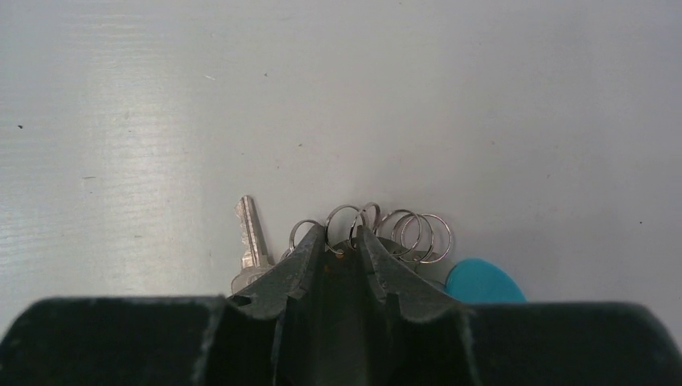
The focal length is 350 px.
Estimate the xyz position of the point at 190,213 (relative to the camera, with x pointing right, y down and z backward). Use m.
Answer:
(-0.069, 0.009, -0.155)

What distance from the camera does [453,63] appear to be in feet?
0.572

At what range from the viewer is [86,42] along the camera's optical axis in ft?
0.515

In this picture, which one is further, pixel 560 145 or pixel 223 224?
pixel 560 145

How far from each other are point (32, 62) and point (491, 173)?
22.0cm

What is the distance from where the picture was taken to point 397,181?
0.544ft

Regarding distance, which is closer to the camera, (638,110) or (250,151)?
(250,151)

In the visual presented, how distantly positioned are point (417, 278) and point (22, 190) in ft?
0.561

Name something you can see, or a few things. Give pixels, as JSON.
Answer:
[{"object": "keyring", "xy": [406, 235]}]

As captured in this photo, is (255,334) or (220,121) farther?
(220,121)

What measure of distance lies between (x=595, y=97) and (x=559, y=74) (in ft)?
0.076

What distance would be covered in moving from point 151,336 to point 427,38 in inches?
7.08

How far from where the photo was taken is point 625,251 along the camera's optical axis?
0.174 metres

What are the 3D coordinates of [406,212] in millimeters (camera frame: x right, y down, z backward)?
(30, 9, -165)

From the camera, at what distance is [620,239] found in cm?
17.5

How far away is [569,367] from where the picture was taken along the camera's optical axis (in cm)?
3.0

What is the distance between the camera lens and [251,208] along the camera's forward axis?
0.515 ft

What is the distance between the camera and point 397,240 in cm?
16.3
